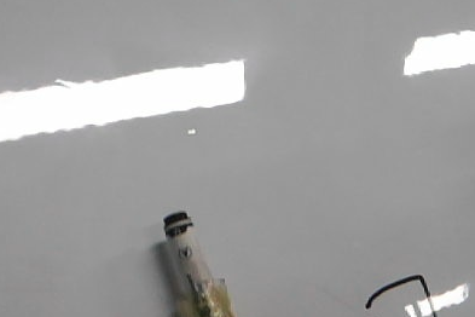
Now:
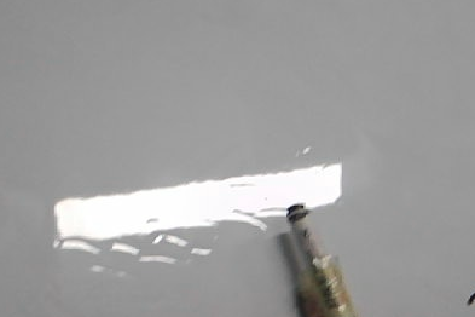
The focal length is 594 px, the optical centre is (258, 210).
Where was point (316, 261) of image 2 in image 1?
[198, 288]
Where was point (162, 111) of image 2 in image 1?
[0, 82]
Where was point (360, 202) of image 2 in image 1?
[254, 196]
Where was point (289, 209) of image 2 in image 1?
[167, 220]
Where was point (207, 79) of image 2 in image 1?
[61, 34]
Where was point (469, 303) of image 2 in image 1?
[368, 306]
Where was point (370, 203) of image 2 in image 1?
[265, 197]
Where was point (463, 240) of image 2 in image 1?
[365, 235]
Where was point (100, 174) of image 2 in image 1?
out of view
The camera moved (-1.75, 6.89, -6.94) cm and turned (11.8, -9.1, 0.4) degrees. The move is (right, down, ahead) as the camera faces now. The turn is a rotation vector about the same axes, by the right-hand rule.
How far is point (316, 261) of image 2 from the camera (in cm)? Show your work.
In image 1: (198, 288)
Lens distortion: small
Corrected for the turn = (198, 288) rotated by (-11.8, 9.1, -0.4) degrees = (293, 418)
Disparity in y = 418 - 261 = 157 px
Pixels from centre = 418 - 210 = 208 px
Depth = (focal length * move down - pixels from centre * move ahead) / disparity = (594 * 6.89 - 208 * (-6.94)) / 157 = (4092.66 - (-1443.52)) / 157 = 5536.18 / 157 = 35.3 cm
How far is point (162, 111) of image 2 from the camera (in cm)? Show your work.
In image 1: (0, 82)
Lens distortion: small
Corrected for the turn = (0, 82) rotated by (-11.8, 9.1, -0.4) degrees = (110, 211)
Disparity in y = 211 - 111 = 100 px
Pixels from centre = 211 - 210 = 1 px
Depth = (focal length * move down - pixels from centre * move ahead) / disparity = (594 * 6.89 - 1 * (-6.94)) / 100 = (4092.66 - (-6.94)) / 100 = 4099.6 / 100 = 41.0 cm
